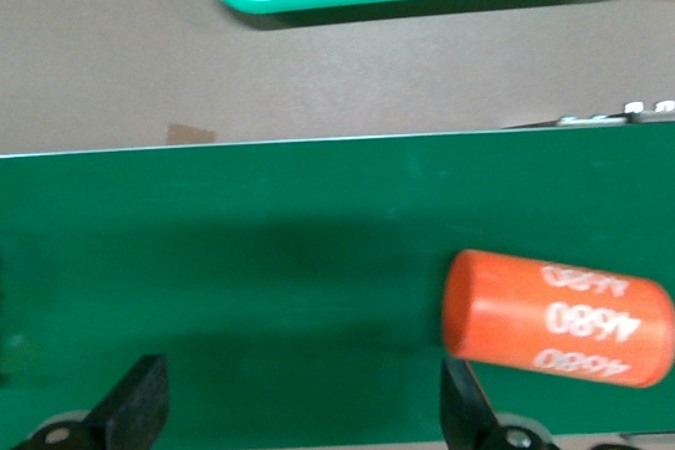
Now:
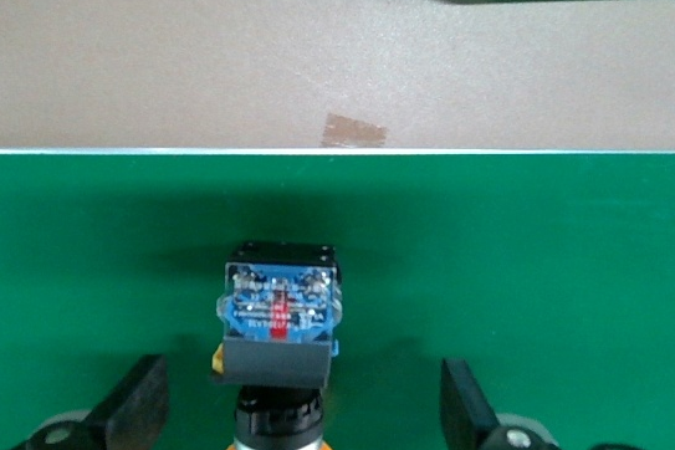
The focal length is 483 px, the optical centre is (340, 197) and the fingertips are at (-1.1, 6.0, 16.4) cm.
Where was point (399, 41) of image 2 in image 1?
[218, 63]
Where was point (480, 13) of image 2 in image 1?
[282, 36]
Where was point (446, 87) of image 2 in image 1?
[260, 96]
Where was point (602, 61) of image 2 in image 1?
[392, 68]
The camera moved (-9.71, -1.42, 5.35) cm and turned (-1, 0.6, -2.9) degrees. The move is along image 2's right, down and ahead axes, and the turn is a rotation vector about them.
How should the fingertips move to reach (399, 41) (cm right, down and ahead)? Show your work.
Match in image 1: (218, 63)
Lens distortion: small
With the camera's turn undone = (218, 63) rotated by (1, -0.6, 2.9) degrees = (219, 47)
Disparity in x = 219 - 399 = -180 px
Pixels from centre = 219 - 340 = -121 px
Depth = (focal length * move right - pixels from centre * move ahead) / disparity = (483 * (-9.71) - (-121) * 5.35) / (-180) = (-4689.93 - (-647.35)) / (-180) = -4042.58 / (-180) = 22.5 cm
Right of the camera = (x - centre x) * depth / focal length = (399 - 340) * 22.5 / 483 = 2.7 cm
Down from the camera = (y - centre y) * depth / focal length = (41 - 197) * 22.5 / 483 = -7.3 cm
From the fingertips = (right, down, depth) - fingertips = (2.7, -7.3, 22.5) - (-1.1, 6.0, 16.4) = (3.8, -13.3, 6.1) cm
Would the fingertips close on that exact spot? no
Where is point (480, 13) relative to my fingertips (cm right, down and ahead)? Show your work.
Match in image 1: (282, 36)
Lens distortion: small
With the camera's turn undone = (282, 36) rotated by (1, -0.6, 2.9) degrees = (285, 23)
Disparity in x = 285 - 480 = -195 px
Pixels from centre = 285 - 340 = -55 px
Depth = (focal length * move right - pixels from centre * move ahead) / disparity = (483 * (-9.71) - (-55) * 5.35) / (-195) = (-4689.93 - (-294.25)) / (-195) = -4395.68 / (-195) = 22.5 cm
Right of the camera = (x - centre x) * depth / focal length = (480 - 340) * 22.5 / 483 = 6.5 cm
Down from the camera = (y - centre y) * depth / focal length = (13 - 197) * 22.5 / 483 = -8.6 cm
From the fingertips = (right, down, depth) - fingertips = (6.5, -8.6, 22.5) - (-1.1, 6.0, 16.4) = (7.6, -14.6, 6.1) cm
Would the fingertips close on that exact spot? no
